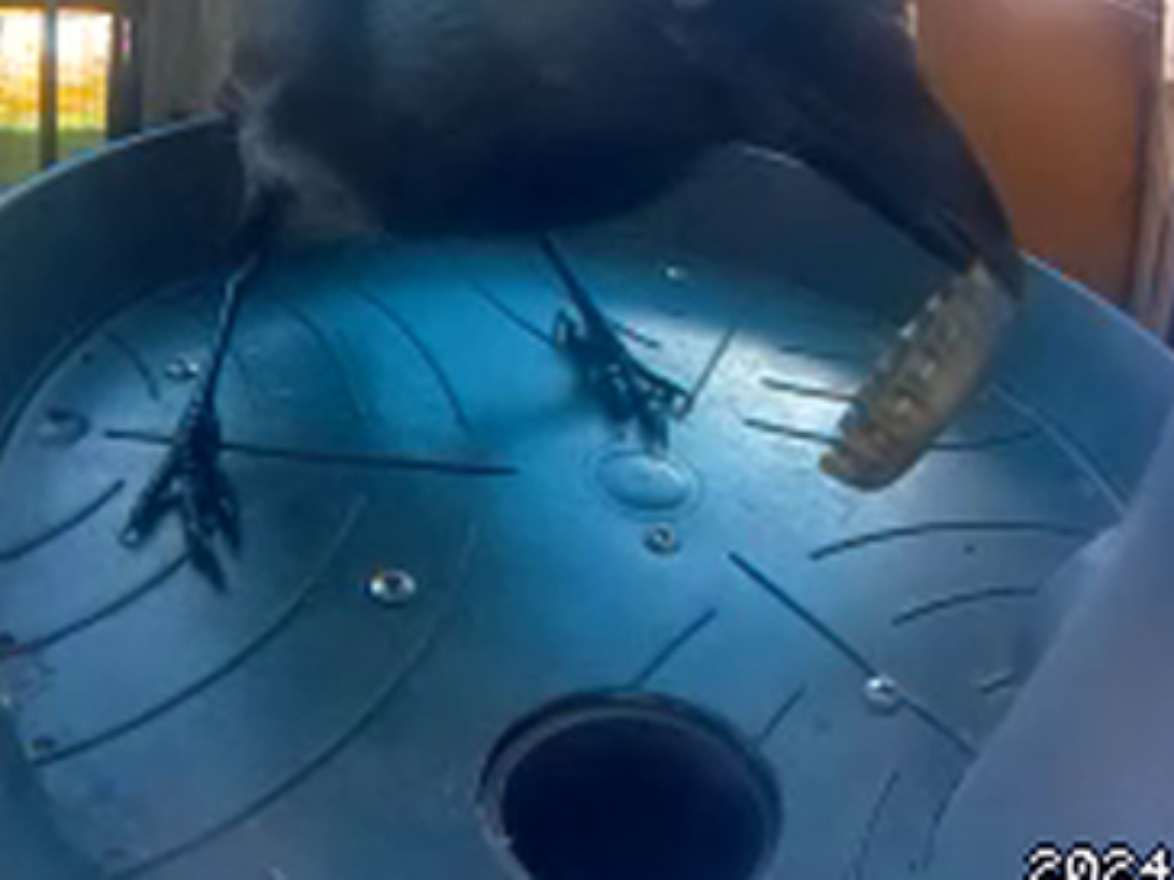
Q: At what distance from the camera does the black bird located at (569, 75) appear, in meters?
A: 0.581 meters.
